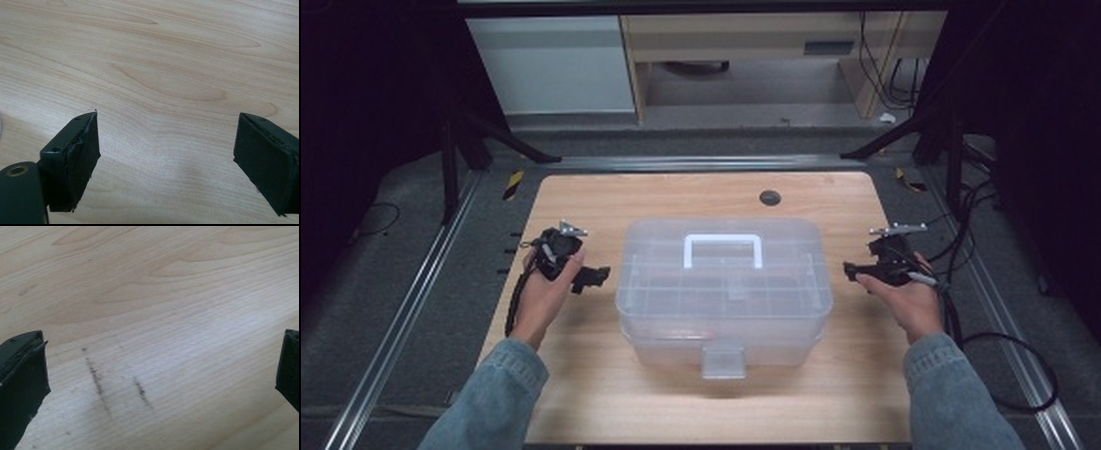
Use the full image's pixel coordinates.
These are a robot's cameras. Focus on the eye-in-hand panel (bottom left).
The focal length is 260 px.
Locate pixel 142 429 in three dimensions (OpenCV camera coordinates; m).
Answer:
(-0.004, 0.048, 0.139)

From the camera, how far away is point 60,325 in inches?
6.14

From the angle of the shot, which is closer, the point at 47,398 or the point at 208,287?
the point at 47,398

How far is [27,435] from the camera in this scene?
13.6 centimetres

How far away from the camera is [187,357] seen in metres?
0.151

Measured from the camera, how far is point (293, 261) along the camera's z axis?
17.2 cm

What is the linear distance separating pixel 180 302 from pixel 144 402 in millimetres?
64

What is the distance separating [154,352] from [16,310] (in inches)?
3.61

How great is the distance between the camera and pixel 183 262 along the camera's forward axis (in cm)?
17.1

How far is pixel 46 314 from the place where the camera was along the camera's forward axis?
0.158 meters

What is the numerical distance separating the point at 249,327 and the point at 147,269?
0.073m

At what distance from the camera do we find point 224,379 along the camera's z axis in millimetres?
148

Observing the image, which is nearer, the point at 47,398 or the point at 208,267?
the point at 47,398

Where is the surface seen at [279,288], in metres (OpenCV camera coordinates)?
(0.081, -0.031, 0.165)

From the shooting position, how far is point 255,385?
147 mm

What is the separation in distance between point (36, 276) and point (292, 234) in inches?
6.94

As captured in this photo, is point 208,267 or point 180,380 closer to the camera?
point 180,380

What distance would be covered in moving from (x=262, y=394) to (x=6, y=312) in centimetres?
16.0

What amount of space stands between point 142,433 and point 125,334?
0.056 m

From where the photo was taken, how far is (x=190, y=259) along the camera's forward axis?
172 mm

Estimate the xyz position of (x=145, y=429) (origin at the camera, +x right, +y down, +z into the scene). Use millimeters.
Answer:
(-2, 48, 139)
